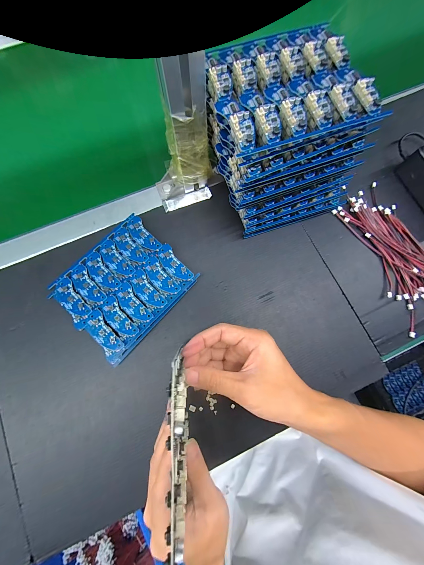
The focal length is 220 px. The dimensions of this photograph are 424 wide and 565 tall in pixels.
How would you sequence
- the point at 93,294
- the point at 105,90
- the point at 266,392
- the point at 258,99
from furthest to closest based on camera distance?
the point at 105,90 > the point at 93,294 > the point at 258,99 > the point at 266,392

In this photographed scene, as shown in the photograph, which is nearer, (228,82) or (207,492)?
(207,492)

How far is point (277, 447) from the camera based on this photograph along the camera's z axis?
0.379m

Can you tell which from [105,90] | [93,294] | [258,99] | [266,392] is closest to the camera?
[266,392]

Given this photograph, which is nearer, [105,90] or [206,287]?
[206,287]

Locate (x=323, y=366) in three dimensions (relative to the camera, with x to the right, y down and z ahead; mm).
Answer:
(153, 116, 309)

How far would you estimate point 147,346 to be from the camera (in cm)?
31.2

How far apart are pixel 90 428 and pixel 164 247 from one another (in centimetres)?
25.6

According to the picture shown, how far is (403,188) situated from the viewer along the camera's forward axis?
0.370 m

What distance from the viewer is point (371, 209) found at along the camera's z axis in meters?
0.351

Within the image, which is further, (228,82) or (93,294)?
(93,294)

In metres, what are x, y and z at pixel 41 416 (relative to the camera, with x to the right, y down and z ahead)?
(-0.218, 0.172, 0.288)

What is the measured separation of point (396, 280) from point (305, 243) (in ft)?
0.457

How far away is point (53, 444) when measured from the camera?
28.1 cm

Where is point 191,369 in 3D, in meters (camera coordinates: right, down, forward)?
(-0.019, 0.080, 0.206)

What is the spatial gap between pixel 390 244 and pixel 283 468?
38.2 centimetres

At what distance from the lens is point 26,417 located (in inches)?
11.31

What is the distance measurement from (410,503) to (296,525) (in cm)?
15.1

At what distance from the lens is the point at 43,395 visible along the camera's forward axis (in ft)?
0.969

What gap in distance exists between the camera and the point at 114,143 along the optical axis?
2.776 feet

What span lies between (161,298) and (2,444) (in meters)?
0.264

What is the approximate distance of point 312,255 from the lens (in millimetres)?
344

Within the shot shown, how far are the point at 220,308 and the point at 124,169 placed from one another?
86.5 cm
